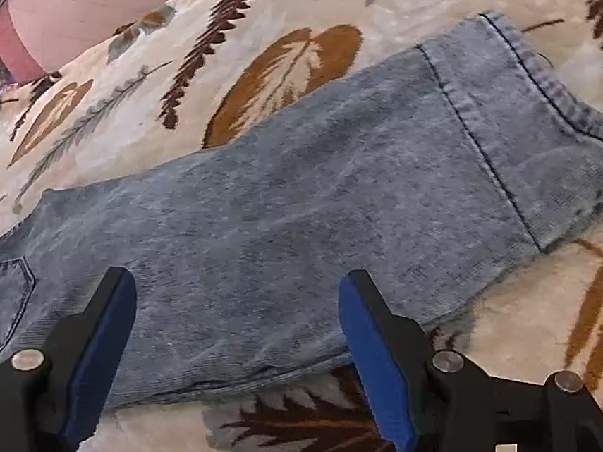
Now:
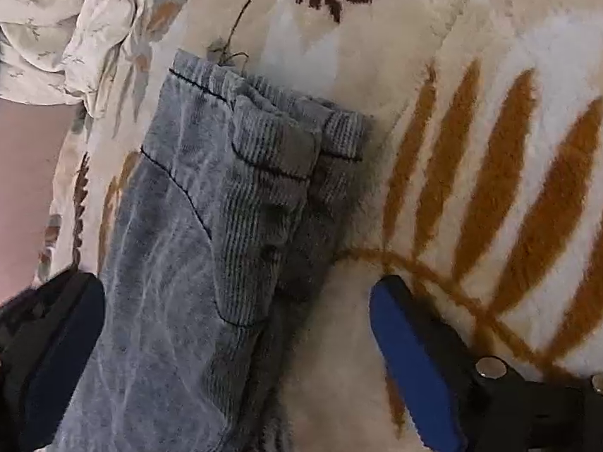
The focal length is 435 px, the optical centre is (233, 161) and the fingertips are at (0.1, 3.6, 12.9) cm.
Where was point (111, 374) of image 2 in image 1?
[245, 195]
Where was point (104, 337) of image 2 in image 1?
[258, 160]
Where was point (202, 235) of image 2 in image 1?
[477, 157]
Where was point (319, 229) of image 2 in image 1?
[585, 218]
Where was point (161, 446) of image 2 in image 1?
[294, 292]
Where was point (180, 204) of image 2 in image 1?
[443, 114]
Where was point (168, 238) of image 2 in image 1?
[416, 130]
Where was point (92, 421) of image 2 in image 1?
[170, 223]
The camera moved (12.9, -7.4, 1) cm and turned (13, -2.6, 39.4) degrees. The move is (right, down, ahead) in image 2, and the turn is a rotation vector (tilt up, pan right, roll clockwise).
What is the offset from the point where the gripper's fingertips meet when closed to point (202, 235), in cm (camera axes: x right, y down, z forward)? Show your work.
In image 1: (477, 157)
Lens distortion: too large to triangulate
Estimated depth ≈ 18.1 cm
Right of the camera = (x − centre x) × depth ÷ focal length = (202 − 233) × 18.1 ÷ 435 = -1.3 cm
Down from the camera = (y − centre y) × depth ÷ focal length = (235 − 161) × 18.1 ÷ 435 = 3.1 cm
From the fingertips = (right, down, depth) − fingertips = (-1.3, 3.1, 18.1) − (0.1, 3.6, 12.9) = (-1.4, -0.5, 5.2) cm
If I closed now, would that point be between the fingertips? no
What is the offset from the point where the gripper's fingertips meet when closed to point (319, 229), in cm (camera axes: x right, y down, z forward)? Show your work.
In image 1: (585, 218)
Lens distortion: too large to triangulate
Estimated depth ≈ 13.0 cm
Right of the camera = (x − centre x) × depth ÷ focal length = (319 − 233) × 13.0 ÷ 435 = 2.6 cm
Down from the camera = (y − centre y) × depth ÷ focal length = (229 − 161) × 13.0 ÷ 435 = 2.0 cm
From the fingertips = (right, down, depth) − fingertips = (2.6, 2.0, 13.0) − (0.1, 3.6, 12.9) = (2.5, -1.6, 0.1) cm
If I closed now, would that point be between the fingertips? maybe
